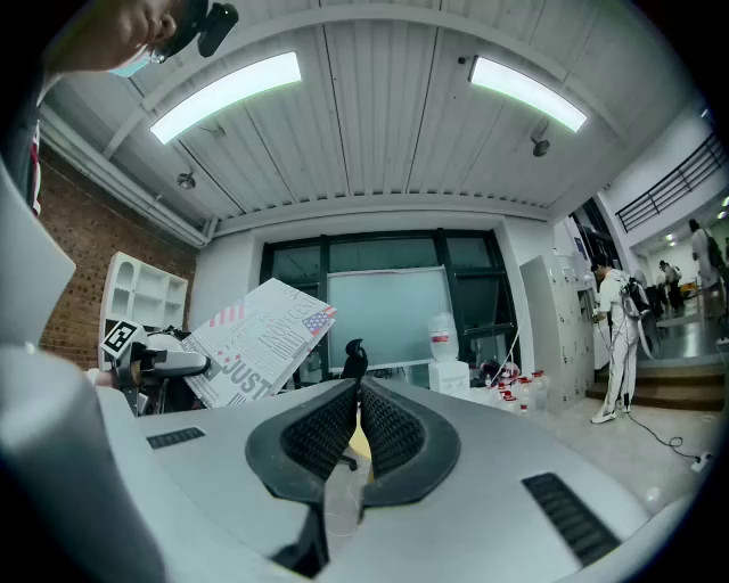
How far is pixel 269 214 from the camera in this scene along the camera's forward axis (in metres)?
2.069

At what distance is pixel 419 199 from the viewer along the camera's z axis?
2.014 m

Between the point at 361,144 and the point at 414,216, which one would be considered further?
the point at 414,216

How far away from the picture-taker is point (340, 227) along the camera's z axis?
7.213 ft

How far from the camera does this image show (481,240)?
7.860 feet

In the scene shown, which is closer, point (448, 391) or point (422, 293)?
point (448, 391)

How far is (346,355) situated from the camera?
2031mm

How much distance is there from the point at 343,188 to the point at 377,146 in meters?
0.667

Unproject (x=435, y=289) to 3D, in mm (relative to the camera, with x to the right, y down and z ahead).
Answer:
(965, -46, 2171)

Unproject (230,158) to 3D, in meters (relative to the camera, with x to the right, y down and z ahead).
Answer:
(-1.331, -1.365, 1.234)

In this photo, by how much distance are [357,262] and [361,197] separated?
86.1 cm

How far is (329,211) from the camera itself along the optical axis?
2040 millimetres

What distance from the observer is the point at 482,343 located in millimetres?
2216

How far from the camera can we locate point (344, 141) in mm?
1306

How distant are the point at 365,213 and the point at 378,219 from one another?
18.8cm

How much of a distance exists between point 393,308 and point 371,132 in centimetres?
189.3

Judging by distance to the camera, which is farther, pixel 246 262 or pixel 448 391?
pixel 246 262
